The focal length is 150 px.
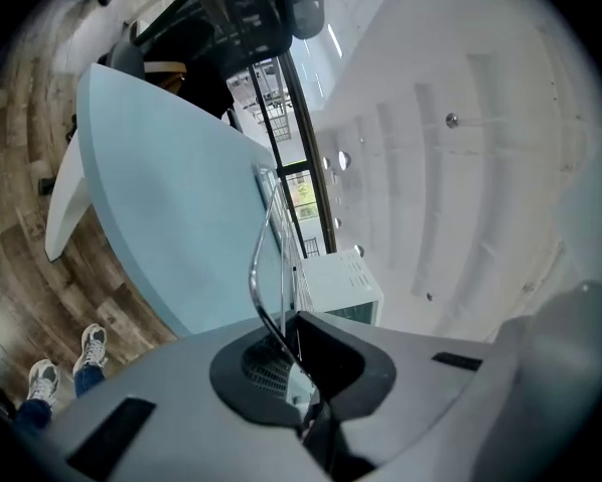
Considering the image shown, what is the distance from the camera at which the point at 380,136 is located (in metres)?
3.416

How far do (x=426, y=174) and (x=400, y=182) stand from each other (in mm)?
878

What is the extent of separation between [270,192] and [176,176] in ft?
1.308

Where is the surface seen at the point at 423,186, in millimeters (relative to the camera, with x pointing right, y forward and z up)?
(2807, 2855, 1230)

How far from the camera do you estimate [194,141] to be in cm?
15.0

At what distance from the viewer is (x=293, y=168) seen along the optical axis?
0.857m

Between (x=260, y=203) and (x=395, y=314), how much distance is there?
533.3cm

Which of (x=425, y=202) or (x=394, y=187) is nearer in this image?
(x=425, y=202)

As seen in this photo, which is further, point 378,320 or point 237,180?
point 378,320

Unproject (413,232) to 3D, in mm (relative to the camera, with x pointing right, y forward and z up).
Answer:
(3057, 3636, 209)

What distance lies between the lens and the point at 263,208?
40.1cm

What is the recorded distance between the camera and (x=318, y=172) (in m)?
0.850

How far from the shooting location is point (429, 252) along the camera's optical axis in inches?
125.61

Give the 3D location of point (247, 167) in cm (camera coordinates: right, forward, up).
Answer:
(-12.9, 33.2, 17.7)

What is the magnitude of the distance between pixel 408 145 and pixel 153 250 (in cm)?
434.8

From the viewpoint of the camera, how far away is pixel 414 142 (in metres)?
2.580

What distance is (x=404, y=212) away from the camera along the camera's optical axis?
374.4 cm

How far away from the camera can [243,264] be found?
228 mm

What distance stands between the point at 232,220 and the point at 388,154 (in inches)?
184.40

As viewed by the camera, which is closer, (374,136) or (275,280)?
(275,280)

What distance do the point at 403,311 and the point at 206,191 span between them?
217.72 inches

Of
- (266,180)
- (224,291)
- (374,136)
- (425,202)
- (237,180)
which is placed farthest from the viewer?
(374,136)

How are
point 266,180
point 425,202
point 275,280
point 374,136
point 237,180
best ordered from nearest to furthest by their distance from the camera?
point 237,180 < point 275,280 < point 266,180 < point 425,202 < point 374,136
